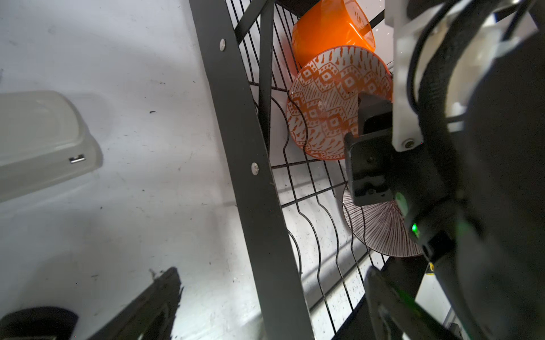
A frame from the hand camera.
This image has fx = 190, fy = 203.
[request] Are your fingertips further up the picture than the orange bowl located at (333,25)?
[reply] no
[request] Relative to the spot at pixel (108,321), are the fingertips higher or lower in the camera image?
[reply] higher
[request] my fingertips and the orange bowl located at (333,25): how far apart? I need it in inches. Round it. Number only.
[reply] 11
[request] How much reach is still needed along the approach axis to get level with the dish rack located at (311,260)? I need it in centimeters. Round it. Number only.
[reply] 9
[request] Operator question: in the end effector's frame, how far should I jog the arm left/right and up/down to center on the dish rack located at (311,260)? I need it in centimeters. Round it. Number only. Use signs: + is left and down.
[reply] -5, 10
